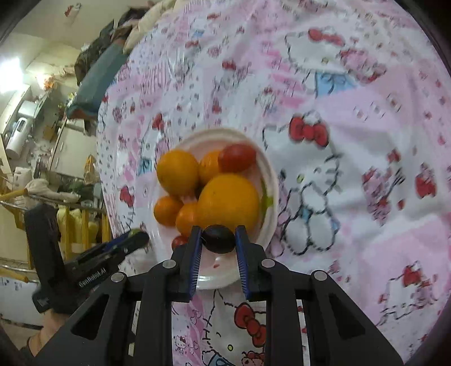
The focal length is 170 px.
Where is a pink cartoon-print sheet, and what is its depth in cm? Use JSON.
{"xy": [342, 88], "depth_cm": 12.3}
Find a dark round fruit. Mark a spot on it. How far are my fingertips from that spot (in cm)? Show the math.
Where the fingertips would meet: pixel (220, 235), depth ~ 12.9 cm
Dark round fruit: pixel (218, 238), depth ~ 11.5 cm
Forward = object depth - fingertip depth = 11.5 - 12.9 = -1.4 cm
Right of the fingertips ~ -0.1 cm
Down from the fingertips ~ -0.2 cm
Straight-line distance = sqrt(forward**2 + right**2 + down**2) = sqrt((-1.4)**2 + (-0.1)**2 + (-0.2)**2) = 1.4 cm
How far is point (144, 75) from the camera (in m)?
0.376
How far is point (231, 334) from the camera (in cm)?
15.2
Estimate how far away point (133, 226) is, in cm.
28.7
